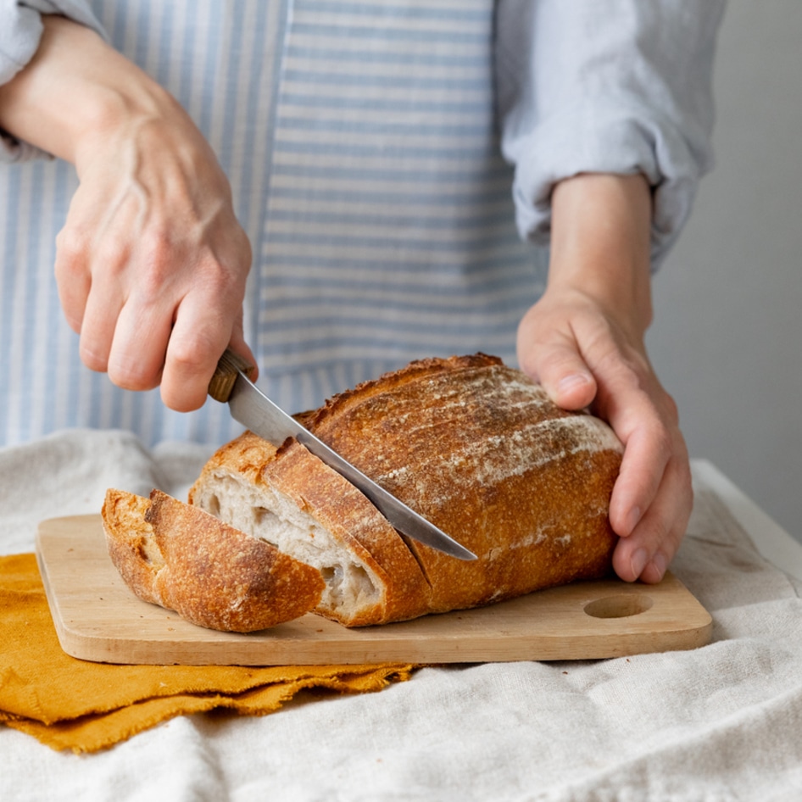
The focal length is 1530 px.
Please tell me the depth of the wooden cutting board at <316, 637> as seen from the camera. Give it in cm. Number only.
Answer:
80.1
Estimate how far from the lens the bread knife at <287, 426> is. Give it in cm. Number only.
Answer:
85.1
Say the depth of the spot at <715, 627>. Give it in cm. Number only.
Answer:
86.9
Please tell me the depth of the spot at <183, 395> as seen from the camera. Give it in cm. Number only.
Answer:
84.1
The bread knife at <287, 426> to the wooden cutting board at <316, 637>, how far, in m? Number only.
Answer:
0.122
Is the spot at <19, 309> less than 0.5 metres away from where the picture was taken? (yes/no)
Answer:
No
